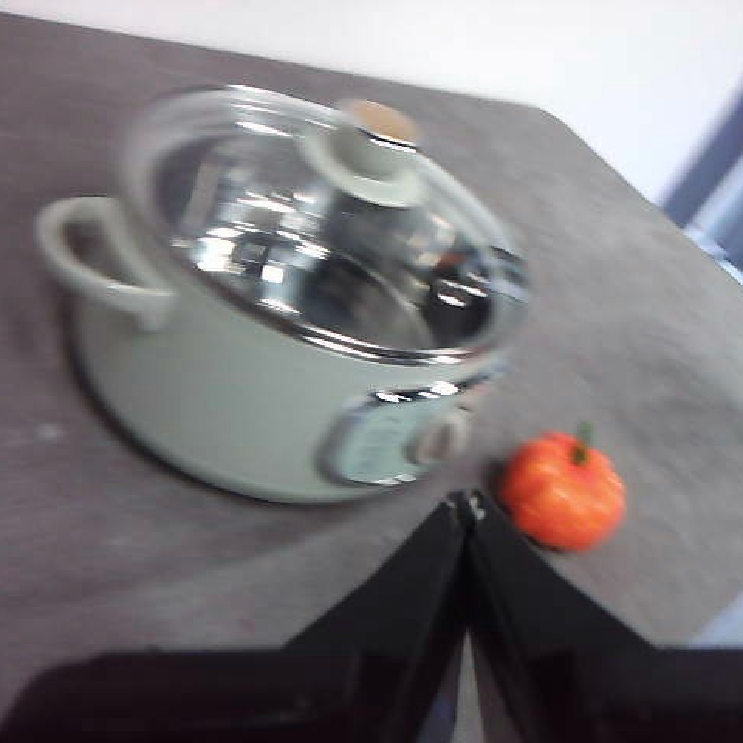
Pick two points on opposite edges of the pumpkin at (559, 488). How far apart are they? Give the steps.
Actual size ≈ 8.3 cm
Opposite edges: (529, 442), (597, 546)
Size in the image = √((597 - 529)² + (546 - 442)²) = 124 px
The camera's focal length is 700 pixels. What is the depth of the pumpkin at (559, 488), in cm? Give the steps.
Depth = focal length × actual size / size in the image = 700 × 8.3 / 124 = 46.9 cm
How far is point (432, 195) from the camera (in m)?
0.484
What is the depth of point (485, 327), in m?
0.405
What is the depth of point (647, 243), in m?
0.985
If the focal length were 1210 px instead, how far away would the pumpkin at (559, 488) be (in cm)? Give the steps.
Depth = focal length × actual size / size in the image = 1210 × 8.3 / 124 = 81.0 cm
